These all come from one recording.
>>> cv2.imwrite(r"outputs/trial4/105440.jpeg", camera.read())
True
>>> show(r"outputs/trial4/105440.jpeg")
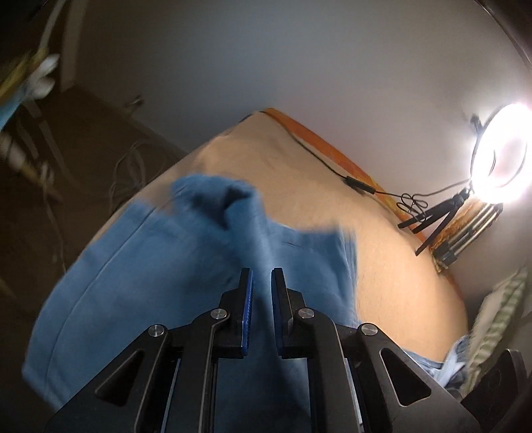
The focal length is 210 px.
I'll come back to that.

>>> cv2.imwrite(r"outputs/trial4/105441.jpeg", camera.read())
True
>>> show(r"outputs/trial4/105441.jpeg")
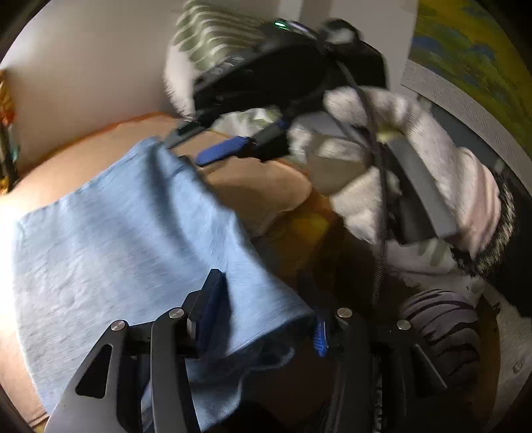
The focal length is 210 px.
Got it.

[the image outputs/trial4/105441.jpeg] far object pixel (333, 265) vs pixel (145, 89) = Pixel (145, 89)
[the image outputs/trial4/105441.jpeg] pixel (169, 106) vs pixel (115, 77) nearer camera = Pixel (115, 77)
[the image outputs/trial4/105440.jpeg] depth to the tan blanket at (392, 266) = 30.9 cm
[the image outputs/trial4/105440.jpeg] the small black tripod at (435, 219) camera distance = 36.2 cm
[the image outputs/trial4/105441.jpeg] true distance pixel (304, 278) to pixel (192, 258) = 7.0 cm
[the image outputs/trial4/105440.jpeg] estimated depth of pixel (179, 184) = 19.5 cm
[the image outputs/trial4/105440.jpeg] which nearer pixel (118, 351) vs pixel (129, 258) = Pixel (118, 351)
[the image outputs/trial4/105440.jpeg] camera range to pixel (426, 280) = 36.0 cm
